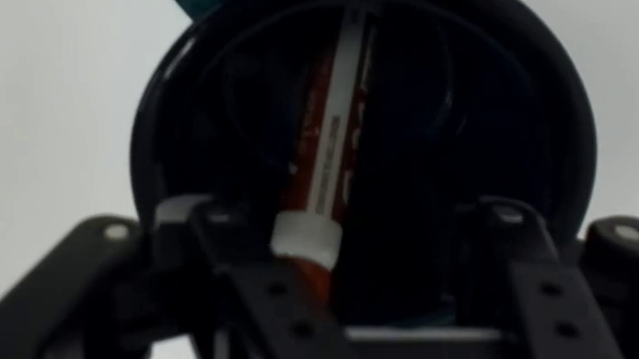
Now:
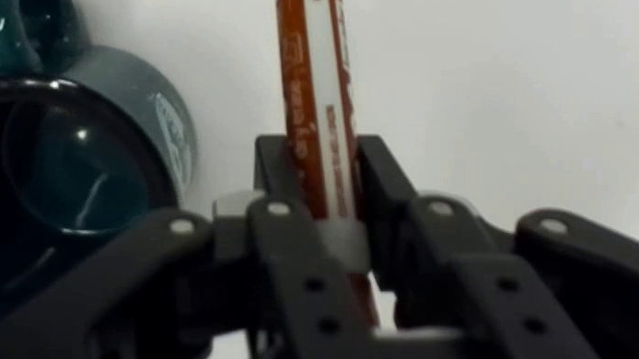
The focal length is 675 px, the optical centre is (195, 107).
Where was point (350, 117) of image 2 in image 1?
moved
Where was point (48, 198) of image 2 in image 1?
hidden
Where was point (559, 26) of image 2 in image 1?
out of view
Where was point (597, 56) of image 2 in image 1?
out of view
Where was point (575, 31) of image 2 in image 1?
out of view
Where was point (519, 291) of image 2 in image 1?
on the gripper
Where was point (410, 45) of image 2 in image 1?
out of view
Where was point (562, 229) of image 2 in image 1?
on the gripper
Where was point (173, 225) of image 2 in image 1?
on the gripper
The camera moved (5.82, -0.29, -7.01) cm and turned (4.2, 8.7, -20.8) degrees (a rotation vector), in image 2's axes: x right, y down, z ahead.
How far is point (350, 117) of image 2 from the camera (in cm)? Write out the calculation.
Match in image 1: it moved, so can't triangulate
Depth ~ 16.4 cm
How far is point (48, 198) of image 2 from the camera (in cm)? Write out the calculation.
Match in image 1: hidden, so can't triangulate
Depth ~ 30.5 cm
